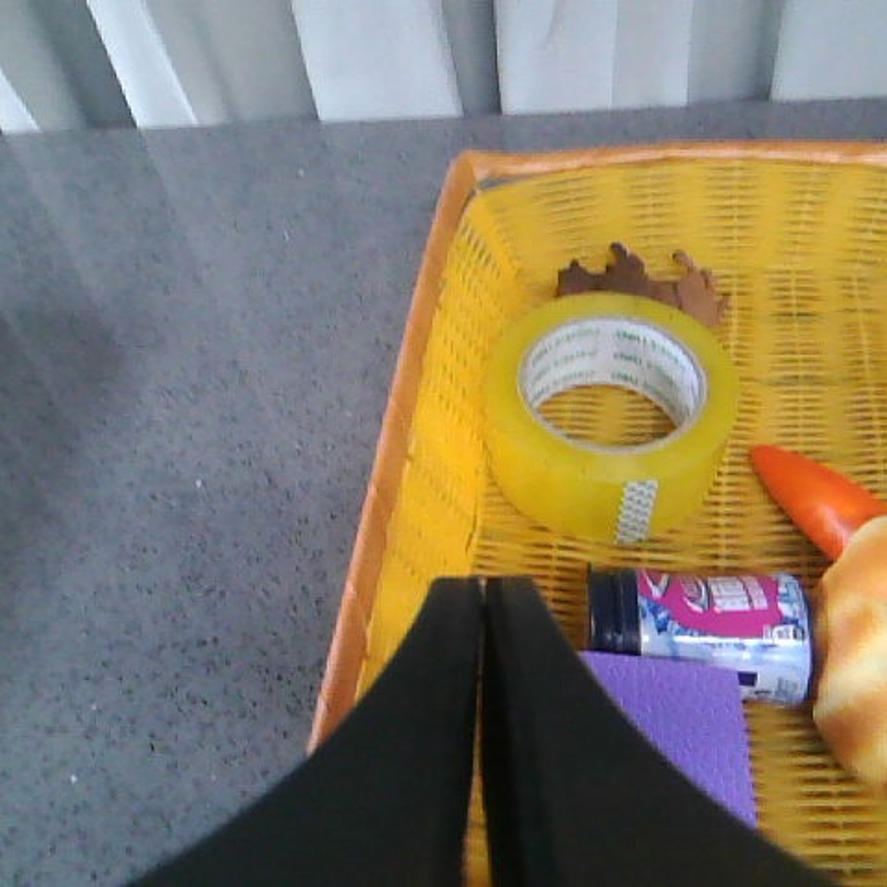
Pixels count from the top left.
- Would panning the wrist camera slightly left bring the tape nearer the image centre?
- no
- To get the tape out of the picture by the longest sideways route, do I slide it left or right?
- left
